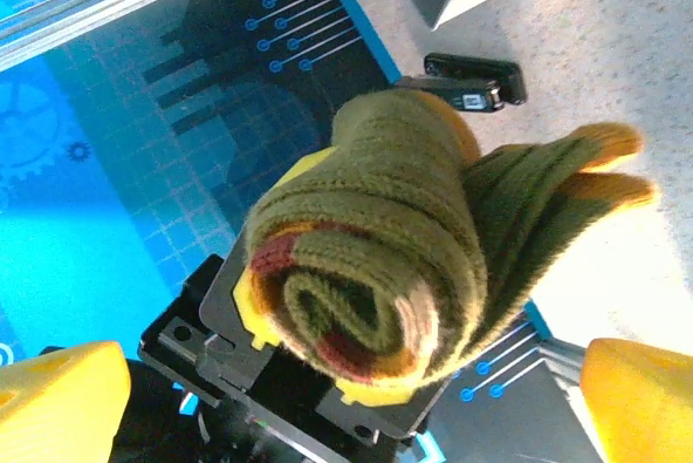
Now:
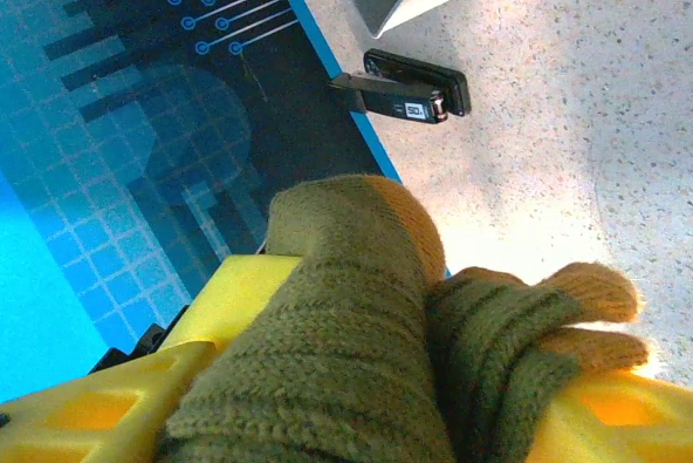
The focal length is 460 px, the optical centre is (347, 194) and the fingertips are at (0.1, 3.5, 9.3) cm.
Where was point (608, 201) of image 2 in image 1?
[665, 168]
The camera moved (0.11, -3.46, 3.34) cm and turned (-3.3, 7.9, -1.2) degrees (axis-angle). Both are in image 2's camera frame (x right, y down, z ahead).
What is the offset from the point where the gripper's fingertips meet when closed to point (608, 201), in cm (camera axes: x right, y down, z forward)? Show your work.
Same point in image 1: (665, 168)
Lens distortion: small
Without the rotation = (665, 168) rotated by (3.3, -7.9, 1.2) degrees = (581, 150)
Disparity in y = 150 - 201 = -51 px
Pixels from centre = 150 - 194 = -44 px
Depth = (focal length × move down - pixels from centre × move ahead) / disparity = (460 × (-3.46) - (-44) × 3.34) / (-51) = (-1591.6 - (-146.96)) / (-51) = -1444.64 / (-51) = 28.3 cm
Right of the camera ≈ 16.3 cm
Down from the camera ≈ 0.4 cm
From the fingertips = (right, down, depth) - fingertips = (16.3, 0.4, 28.3) - (0.1, 3.5, 9.3) = (16.2, -3.1, 19.0) cm
Would closing now pinch that exact spot? no
